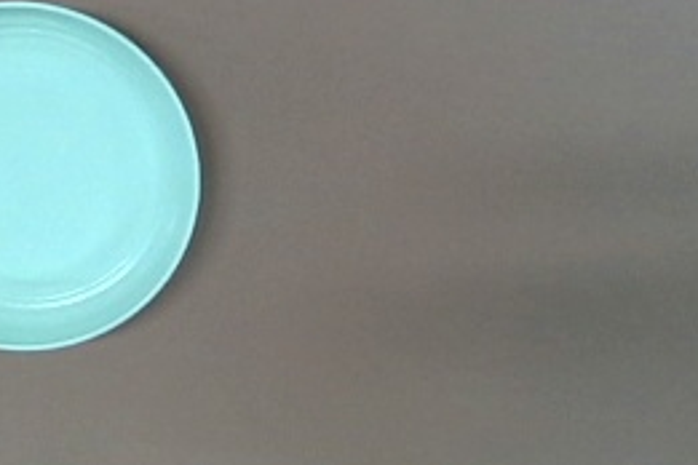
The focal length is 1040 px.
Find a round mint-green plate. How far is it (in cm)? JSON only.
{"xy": [17, 140], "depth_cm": 58.6}
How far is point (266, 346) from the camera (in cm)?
61.4
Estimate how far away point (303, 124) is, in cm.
58.7
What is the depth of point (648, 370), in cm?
61.2
